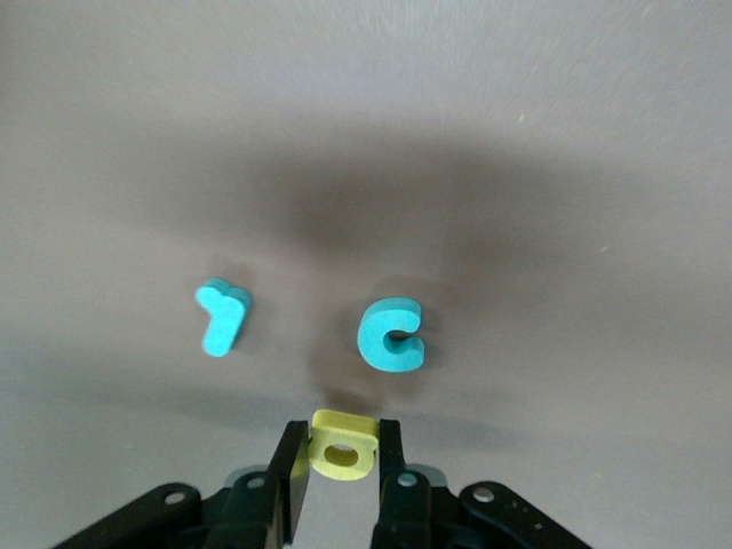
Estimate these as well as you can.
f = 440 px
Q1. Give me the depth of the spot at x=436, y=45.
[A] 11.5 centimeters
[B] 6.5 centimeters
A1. [A] 11.5 centimeters

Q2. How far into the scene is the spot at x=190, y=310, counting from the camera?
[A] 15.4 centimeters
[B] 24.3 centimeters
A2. [A] 15.4 centimeters

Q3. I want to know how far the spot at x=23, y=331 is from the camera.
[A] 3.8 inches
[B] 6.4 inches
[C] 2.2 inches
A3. [B] 6.4 inches

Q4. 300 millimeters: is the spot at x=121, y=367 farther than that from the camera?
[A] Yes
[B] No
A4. [B] No

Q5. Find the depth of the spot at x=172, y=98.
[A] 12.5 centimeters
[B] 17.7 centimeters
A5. [A] 12.5 centimeters

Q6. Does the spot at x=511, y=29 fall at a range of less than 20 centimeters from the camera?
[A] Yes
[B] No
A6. [A] Yes

